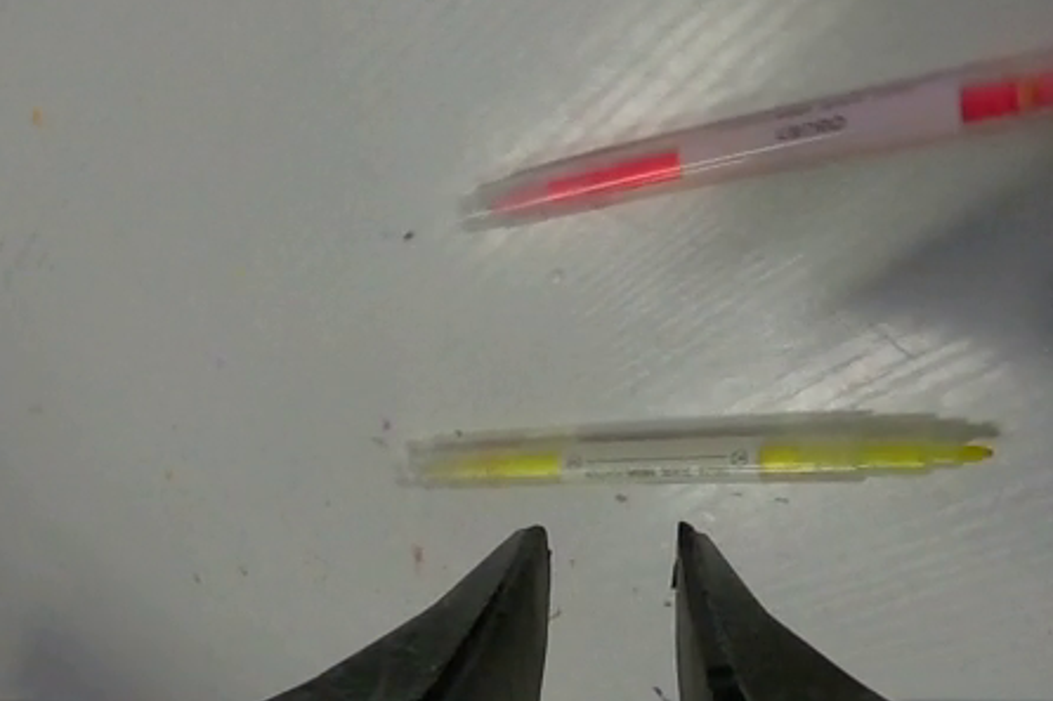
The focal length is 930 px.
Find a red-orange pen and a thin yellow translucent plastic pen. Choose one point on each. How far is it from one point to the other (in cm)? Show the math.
Red-orange pen: pixel (888, 116), depth ≈ 15.3 cm
Thin yellow translucent plastic pen: pixel (808, 447), depth ≈ 19.5 cm
Gap across the image ≈ 5.5 cm
Depth gap = 19.5 - 15.3 = 4.2 cm
Straight-line distance = √(gap across the image² + depth gap²) = √(5.5² + 4.2²) = 6.9 cm
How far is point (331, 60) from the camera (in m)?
0.195
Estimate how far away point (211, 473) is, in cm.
28.4
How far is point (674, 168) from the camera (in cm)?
17.1
